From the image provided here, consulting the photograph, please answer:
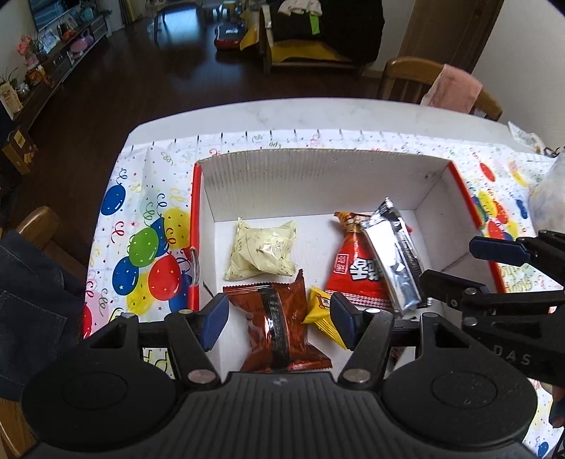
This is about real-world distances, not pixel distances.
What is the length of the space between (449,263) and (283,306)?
0.678 ft

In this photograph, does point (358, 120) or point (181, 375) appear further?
point (358, 120)

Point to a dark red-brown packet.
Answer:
(283, 328)

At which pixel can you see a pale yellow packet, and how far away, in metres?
(263,252), 0.253 metres

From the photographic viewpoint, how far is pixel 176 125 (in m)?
0.401

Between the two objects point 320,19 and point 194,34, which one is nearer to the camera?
point 320,19

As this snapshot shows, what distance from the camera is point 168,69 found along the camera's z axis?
5.925ft

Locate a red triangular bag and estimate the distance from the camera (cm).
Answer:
(353,268), 27.2 cm

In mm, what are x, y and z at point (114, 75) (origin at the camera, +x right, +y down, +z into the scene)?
(-1579, -1534, 1817)

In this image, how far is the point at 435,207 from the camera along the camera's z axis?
29.2cm

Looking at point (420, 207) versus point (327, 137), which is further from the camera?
point (327, 137)

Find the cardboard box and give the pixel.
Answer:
[318, 184]

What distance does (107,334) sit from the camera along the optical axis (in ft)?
0.244

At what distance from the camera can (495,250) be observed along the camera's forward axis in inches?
5.79

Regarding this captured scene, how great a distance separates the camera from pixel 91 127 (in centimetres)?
145.0

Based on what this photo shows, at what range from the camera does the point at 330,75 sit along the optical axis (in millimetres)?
1760

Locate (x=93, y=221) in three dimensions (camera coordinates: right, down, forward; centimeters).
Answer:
(-96.3, -7.2, 112.0)

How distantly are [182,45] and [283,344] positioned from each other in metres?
2.965

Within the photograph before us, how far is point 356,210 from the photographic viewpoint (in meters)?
0.329

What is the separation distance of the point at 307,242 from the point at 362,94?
1782 mm

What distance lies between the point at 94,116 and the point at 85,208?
3.065ft

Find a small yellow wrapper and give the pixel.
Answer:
(323, 320)
